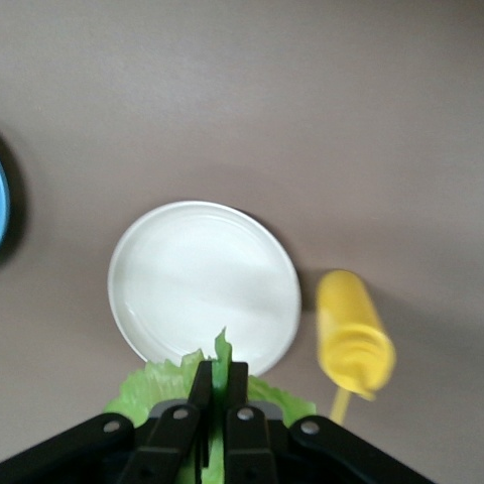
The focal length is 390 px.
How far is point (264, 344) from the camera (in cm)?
42.6
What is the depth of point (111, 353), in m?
0.482
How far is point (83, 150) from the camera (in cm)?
42.6
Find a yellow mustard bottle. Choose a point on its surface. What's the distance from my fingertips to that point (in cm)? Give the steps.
Where the fingertips would meet: pixel (224, 385), depth: about 16.4 cm
Yellow mustard bottle: pixel (356, 355), depth: about 26.7 cm
Forward = object depth - fingertip depth = 26.7 - 16.4 = 10.3 cm
Right of the fingertips: about 8.4 cm
Down from the fingertips: about 1.7 cm
Distance = sqrt(forward^2 + right^2 + down^2) = sqrt(10.3^2 + 8.4^2 + 1.7^2) = 13.4 cm
